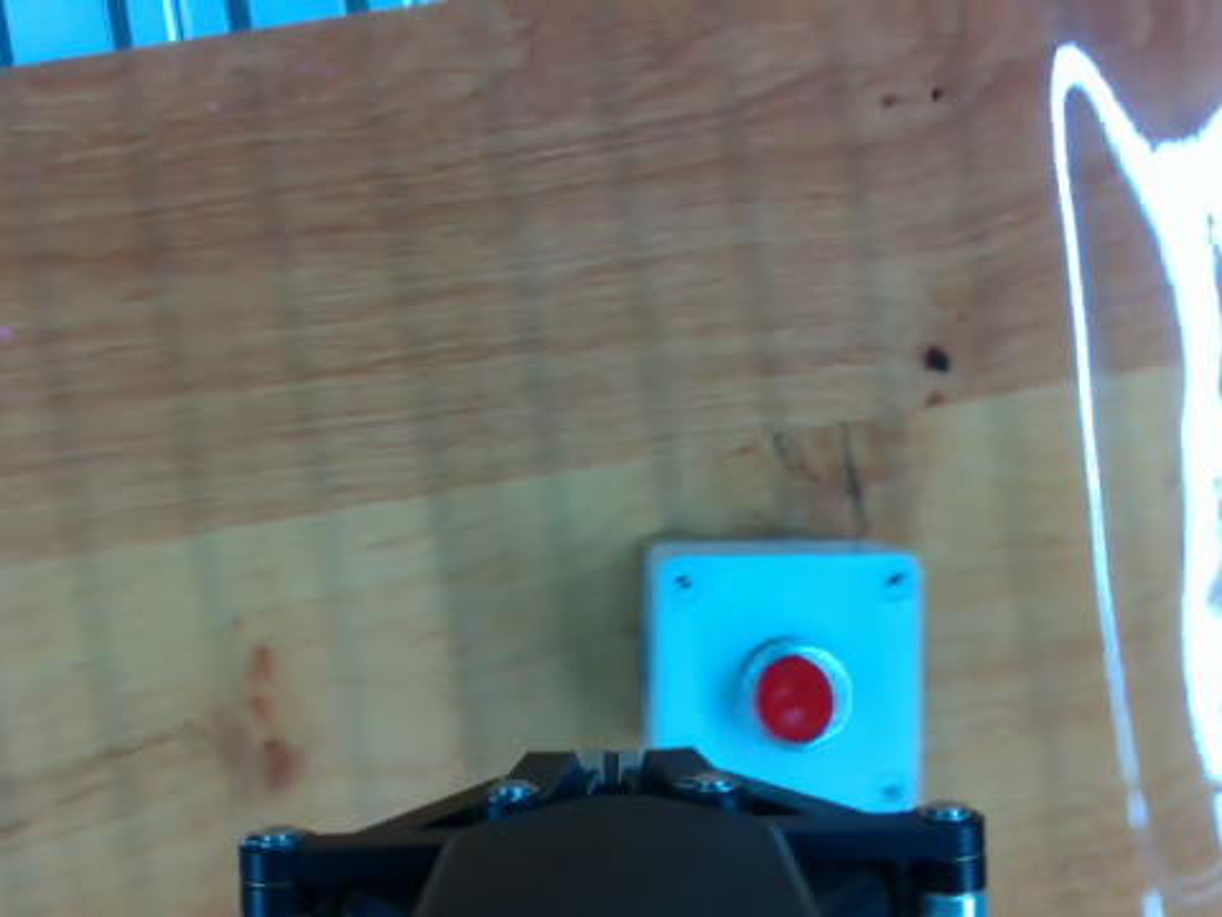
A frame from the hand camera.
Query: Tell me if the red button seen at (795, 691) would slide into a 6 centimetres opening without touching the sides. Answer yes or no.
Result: yes
